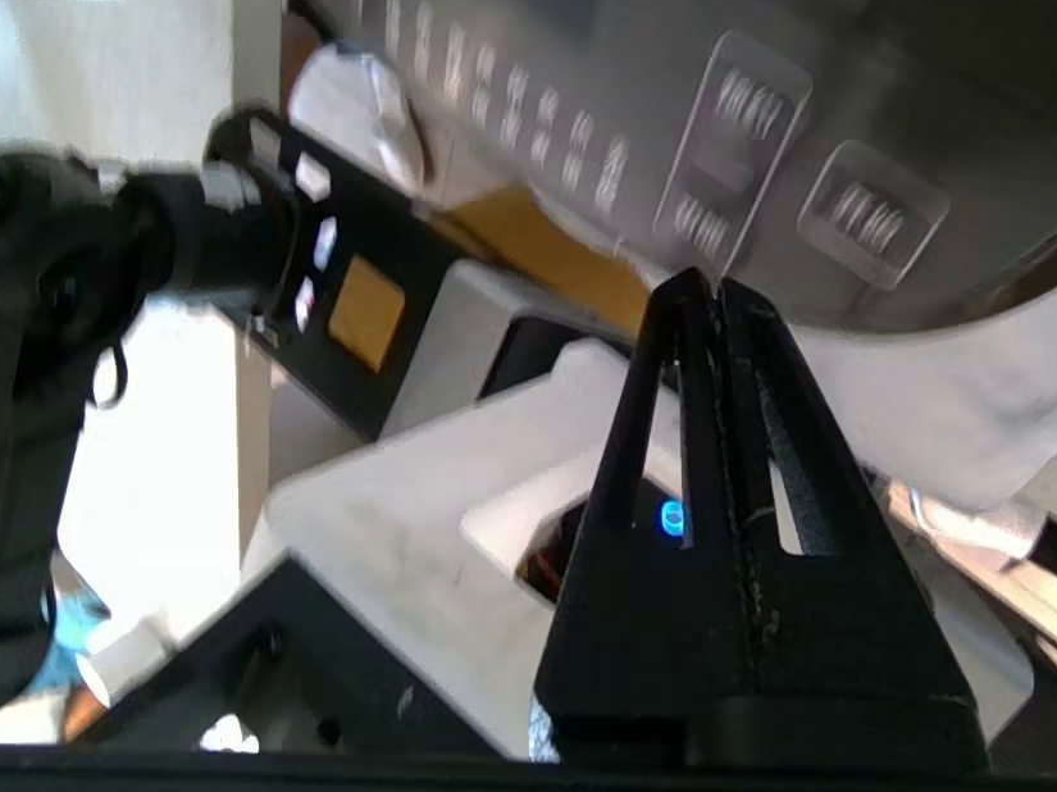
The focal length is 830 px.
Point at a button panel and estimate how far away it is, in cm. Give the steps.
Position in the image: (734, 150)
Opposite edges: (685, 133), (772, 173)
Span in the image = √((772 - 685)² + (173 - 133)²) = 96 px
Real span ≈ 1.9 cm
Distance = focal length · real span / span in the image = 830 · 1.9 / 96 = 16.4 cm
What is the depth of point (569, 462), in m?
0.355
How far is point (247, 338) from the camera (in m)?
0.618
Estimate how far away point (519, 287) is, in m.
0.496
